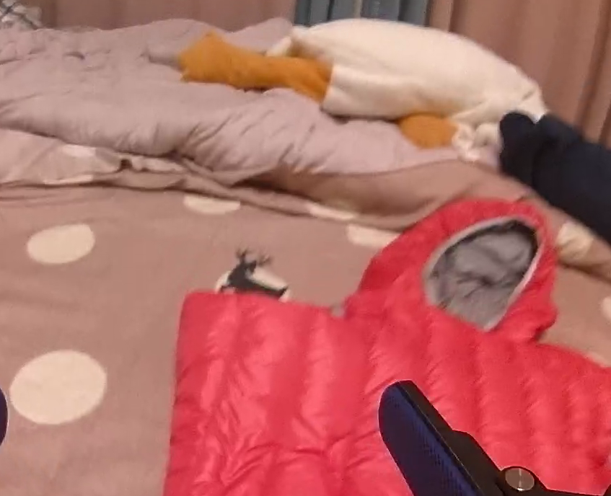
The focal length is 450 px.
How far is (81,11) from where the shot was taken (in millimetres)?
1083

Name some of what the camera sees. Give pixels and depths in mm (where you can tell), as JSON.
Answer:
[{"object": "dark navy garment", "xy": [581, 181]}, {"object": "rumpled grey quilt", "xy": [127, 109], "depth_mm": 584}, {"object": "white pillow", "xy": [415, 65], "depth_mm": 663}]

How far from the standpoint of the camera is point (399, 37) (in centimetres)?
68.3

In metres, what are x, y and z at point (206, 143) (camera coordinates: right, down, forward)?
(-0.122, -0.134, 0.544)

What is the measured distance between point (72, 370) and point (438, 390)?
0.247 meters

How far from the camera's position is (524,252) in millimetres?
474

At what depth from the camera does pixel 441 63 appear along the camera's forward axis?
26.33 inches

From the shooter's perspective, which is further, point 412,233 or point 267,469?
point 412,233

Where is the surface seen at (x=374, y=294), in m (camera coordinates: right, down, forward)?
(0.054, 0.035, 0.341)

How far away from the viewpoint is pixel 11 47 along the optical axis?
672mm

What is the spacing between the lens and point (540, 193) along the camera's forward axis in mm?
594

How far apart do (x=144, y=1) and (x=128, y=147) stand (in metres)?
0.812

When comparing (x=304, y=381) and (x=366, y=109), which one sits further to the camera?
(x=366, y=109)

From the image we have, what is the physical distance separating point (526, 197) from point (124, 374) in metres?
0.539

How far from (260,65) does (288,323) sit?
1.738ft

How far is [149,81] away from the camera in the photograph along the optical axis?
71.2 centimetres

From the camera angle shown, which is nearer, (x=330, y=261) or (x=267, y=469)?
(x=267, y=469)

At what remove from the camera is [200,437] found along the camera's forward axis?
226 mm
